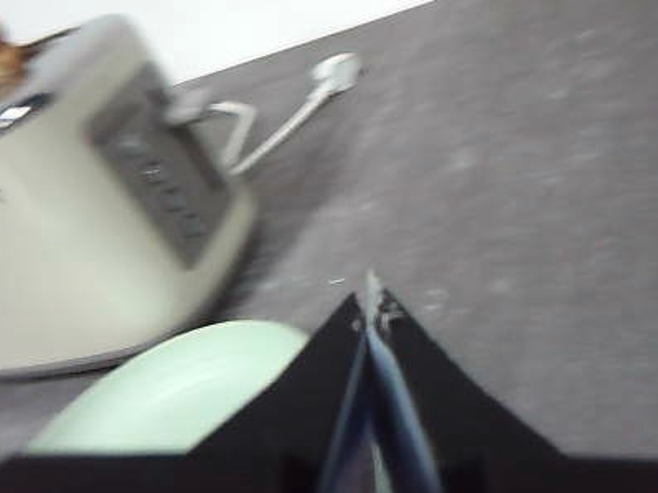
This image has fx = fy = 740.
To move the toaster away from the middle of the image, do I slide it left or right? left
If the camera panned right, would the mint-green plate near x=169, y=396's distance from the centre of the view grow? yes
